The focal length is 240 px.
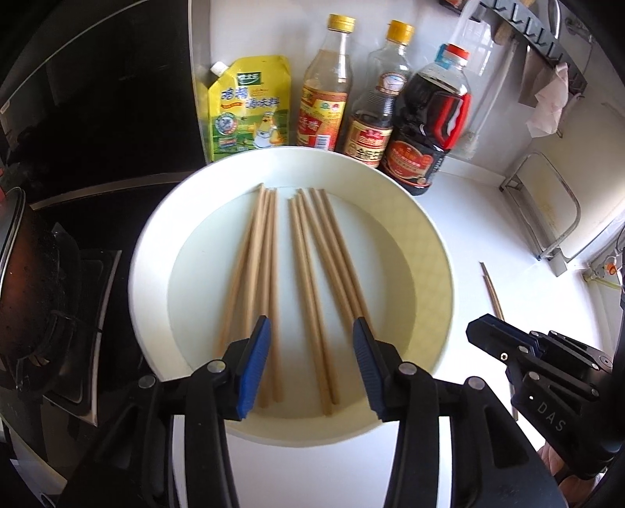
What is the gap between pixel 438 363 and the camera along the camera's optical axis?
150 mm

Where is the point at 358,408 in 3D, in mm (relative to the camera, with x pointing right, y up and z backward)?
(38, -122, -170)

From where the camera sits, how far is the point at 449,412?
0.061 metres

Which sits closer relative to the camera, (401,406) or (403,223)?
(401,406)

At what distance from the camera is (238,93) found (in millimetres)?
275

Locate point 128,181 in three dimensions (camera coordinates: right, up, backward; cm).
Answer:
(-31.3, 13.7, -30.2)

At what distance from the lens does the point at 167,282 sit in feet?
0.691

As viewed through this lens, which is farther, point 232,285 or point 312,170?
point 312,170

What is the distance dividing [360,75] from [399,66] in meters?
0.059

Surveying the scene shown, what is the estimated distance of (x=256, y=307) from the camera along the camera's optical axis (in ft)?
0.699

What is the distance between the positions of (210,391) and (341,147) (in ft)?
1.198

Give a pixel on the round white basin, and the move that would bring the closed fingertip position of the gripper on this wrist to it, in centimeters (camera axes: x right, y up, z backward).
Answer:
[156,250], offset (-14.7, 4.6, -6.2)

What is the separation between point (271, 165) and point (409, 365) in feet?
0.847

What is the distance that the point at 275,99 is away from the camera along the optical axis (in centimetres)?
29.2

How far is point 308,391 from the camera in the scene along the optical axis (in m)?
0.181

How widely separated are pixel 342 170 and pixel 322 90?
0.111 metres

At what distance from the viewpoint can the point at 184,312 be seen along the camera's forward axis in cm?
20.0

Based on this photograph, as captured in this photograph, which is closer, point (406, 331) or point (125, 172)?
point (406, 331)
